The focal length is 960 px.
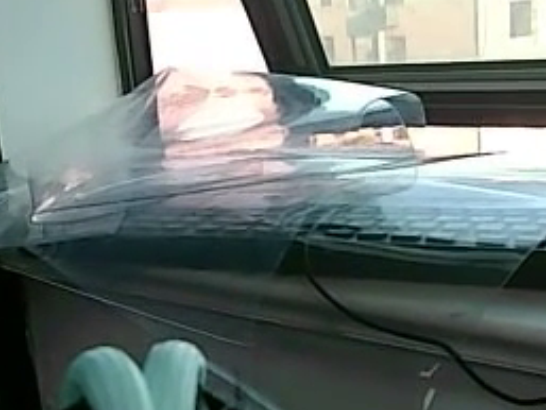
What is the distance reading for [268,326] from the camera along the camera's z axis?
0.589m

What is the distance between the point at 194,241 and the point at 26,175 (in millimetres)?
154

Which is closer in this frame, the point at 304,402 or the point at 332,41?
the point at 304,402

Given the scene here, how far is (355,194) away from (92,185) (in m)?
0.181

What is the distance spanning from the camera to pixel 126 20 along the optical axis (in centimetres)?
80.0

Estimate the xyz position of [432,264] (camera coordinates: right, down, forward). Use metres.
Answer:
(0.086, 0.032, 0.526)

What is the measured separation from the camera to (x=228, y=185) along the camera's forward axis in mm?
643

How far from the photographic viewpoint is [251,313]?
0.590 meters

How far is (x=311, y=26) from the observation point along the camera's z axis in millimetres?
879

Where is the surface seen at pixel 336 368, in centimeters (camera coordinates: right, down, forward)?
(3.8, 9.7, 57.3)

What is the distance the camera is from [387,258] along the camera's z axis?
53.6 centimetres

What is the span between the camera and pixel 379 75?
2.792 ft

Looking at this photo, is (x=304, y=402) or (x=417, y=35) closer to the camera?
(x=304, y=402)

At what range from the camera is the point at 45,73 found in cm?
75.0

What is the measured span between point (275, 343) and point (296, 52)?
363 mm

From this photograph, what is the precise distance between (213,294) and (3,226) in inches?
5.76

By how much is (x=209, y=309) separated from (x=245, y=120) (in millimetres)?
196

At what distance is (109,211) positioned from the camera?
0.626 metres

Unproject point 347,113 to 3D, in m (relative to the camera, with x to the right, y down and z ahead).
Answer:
(0.056, -0.069, 0.737)

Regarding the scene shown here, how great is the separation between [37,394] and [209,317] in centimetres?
24.4
